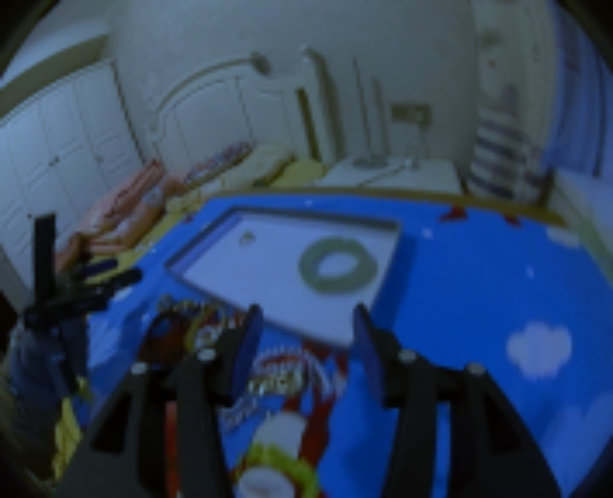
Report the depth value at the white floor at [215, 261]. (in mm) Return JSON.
{"answer_mm": 335}
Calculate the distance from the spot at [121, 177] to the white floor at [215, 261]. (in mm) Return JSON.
{"answer_mm": 2205}
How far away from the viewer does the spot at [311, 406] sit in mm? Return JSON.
{"answer_mm": 158}
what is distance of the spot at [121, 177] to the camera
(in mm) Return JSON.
{"answer_mm": 1632}
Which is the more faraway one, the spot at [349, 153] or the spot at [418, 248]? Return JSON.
{"answer": "spot at [349, 153]"}
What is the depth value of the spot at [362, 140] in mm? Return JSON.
{"answer_mm": 957}
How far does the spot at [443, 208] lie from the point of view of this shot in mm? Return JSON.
{"answer_mm": 312}
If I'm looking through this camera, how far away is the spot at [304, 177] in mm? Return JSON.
{"answer_mm": 937}
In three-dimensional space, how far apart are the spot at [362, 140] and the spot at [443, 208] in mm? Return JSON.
{"answer_mm": 782}
